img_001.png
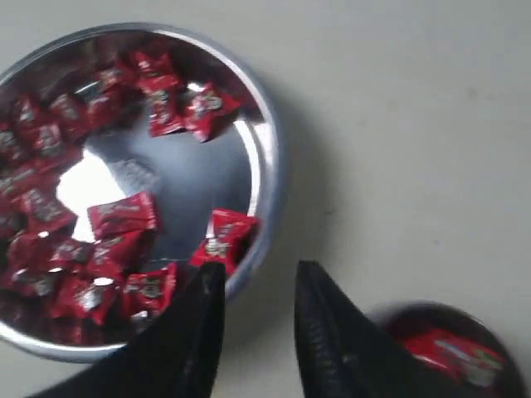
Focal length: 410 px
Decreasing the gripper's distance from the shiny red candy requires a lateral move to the left.
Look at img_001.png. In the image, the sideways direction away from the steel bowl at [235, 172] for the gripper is right.
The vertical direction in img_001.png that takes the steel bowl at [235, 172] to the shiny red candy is up.
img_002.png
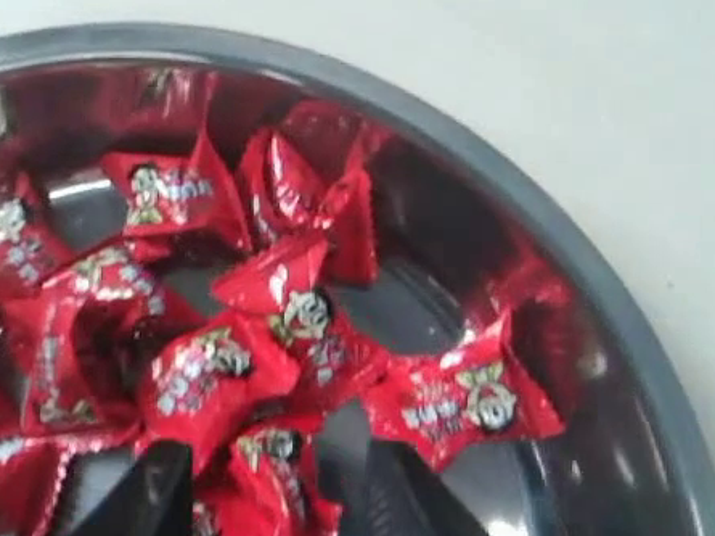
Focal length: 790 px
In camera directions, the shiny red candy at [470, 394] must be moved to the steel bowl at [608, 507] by 2.9 cm right, 2.4 cm down and 0.2 cm back.
